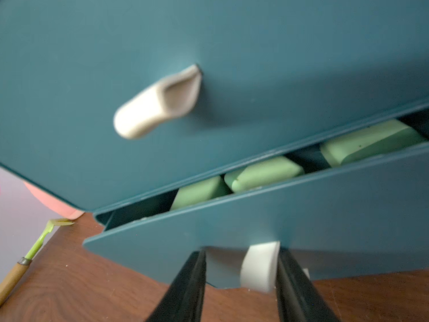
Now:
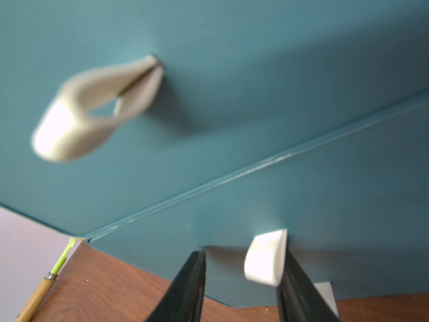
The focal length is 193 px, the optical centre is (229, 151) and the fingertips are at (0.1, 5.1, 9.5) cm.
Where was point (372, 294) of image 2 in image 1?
[340, 275]
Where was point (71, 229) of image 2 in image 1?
[85, 204]
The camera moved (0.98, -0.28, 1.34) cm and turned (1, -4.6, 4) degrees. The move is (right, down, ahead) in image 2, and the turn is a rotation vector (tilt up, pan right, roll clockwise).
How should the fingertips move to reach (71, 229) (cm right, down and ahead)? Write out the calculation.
Match in image 1: (85, 204)
Lens distortion: small
Corrected for the turn = (85, 204) rotated by (-1, 4.6, -4) degrees = (111, 214)
Shift in x = 111 - 71 = 40 px
Pixels from centre = 111 - 229 = -118 px
Depth = (focal length * move right - pixels from centre * move ahead) / shift = (193 * 0.98 - (-118) * 1.34) / 40 = (189.14 - (-158.12)) / 40 = 347.26 / 40 = 8.7 cm
Right of the camera ≈ -7.1 cm
Down from the camera ≈ 3.3 cm
From the fingertips = (right, down, depth) - fingertips = (-7.1, 3.3, 8.7) - (0.1, 5.1, 9.5) = (-7.2, -1.8, -0.8) cm
Between the fingers? no
